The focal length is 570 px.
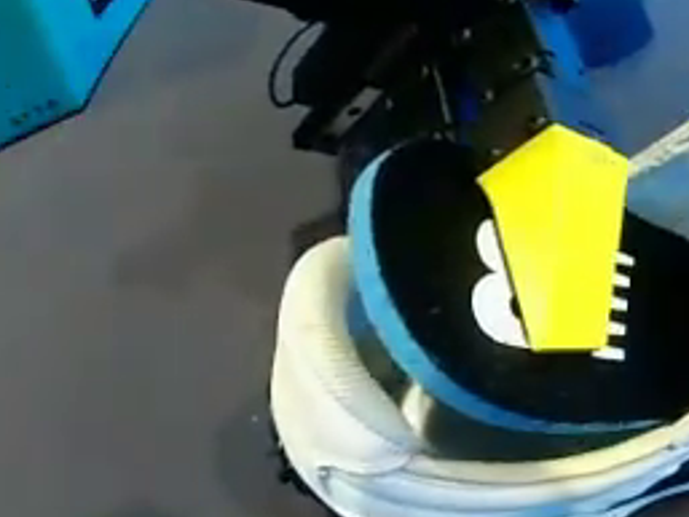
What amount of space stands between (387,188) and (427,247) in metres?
0.012

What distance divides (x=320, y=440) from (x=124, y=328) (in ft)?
0.629

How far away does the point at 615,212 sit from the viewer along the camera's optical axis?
95 millimetres

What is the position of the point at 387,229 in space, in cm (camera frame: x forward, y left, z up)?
(9.0, -0.7, 0.5)

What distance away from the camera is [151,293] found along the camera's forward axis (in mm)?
283

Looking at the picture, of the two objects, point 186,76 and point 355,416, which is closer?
point 355,416

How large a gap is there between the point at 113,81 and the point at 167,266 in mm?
242

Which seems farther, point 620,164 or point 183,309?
point 183,309

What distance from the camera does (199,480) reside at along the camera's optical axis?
216mm

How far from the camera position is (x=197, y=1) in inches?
19.93

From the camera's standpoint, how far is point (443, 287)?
90mm

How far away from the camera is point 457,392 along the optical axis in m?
0.085

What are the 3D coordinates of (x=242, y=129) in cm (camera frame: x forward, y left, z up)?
(34.9, 6.7, 8.1)

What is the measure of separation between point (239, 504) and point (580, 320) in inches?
6.49

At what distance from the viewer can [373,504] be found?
127 mm

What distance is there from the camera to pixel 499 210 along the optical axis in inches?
3.89

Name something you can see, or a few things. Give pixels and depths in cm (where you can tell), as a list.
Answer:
- black insole [491, 285]: 9.5 cm
- shoe [596, 443]

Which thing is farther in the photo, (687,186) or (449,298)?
(687,186)
